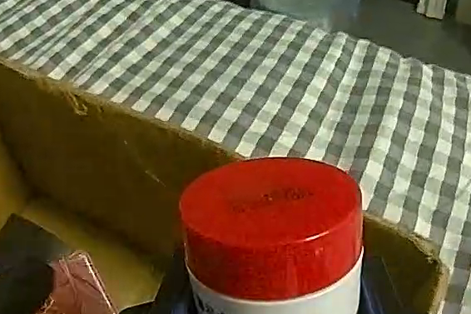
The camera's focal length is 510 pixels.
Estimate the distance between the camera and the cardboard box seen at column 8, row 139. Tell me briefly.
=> 237 millimetres or so.
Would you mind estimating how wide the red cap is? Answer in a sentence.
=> That'd be about 33 millimetres.
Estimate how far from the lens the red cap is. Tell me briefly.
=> 90 millimetres, roughly.
